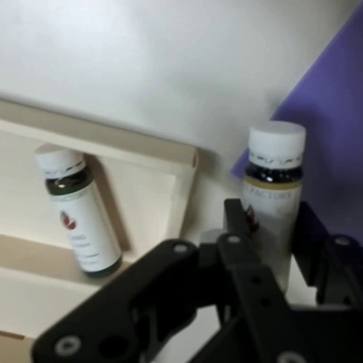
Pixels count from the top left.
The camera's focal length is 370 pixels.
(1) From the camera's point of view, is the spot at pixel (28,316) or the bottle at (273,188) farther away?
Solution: The spot at pixel (28,316).
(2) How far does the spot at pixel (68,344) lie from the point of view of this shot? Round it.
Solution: ~0.08 m.
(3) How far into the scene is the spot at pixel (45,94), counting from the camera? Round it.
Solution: ~0.19 m.
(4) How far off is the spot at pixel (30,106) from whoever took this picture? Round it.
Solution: ~0.19 m.
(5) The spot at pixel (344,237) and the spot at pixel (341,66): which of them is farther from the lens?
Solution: The spot at pixel (341,66).
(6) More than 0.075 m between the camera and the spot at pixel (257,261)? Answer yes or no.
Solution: Yes.
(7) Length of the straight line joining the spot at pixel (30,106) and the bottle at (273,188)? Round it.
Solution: ~0.13 m.
